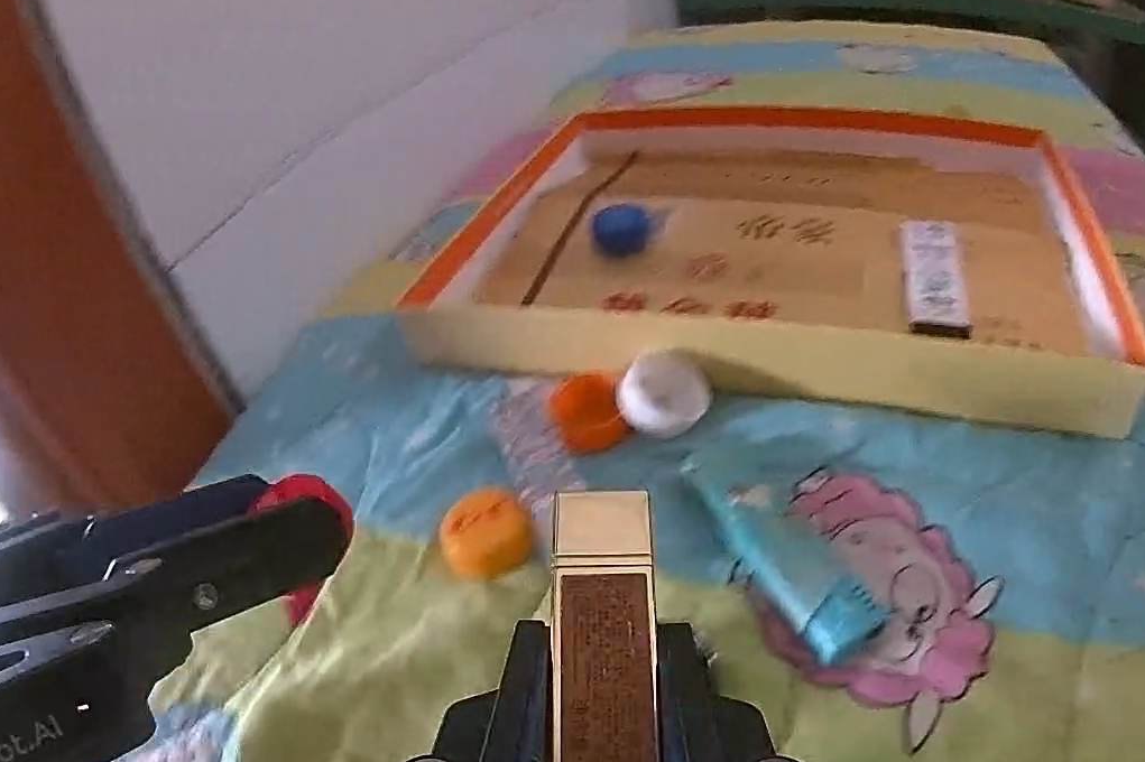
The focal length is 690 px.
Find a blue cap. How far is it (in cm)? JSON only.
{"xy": [618, 229], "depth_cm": 32.2}
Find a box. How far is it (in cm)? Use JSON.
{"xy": [1091, 390], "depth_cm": 19.6}
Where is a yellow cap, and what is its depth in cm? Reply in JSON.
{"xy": [487, 532], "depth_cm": 21.8}
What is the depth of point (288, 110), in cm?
32.3
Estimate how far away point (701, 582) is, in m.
0.204
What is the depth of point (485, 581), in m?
0.219
